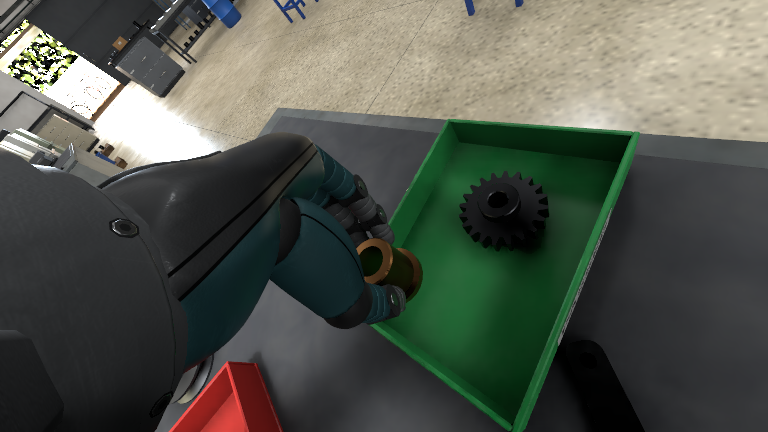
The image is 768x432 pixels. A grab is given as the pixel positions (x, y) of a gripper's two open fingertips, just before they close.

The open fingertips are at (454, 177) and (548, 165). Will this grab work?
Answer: No

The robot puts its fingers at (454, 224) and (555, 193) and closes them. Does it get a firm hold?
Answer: Yes

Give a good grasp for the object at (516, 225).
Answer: [[454, 227], [556, 194]]

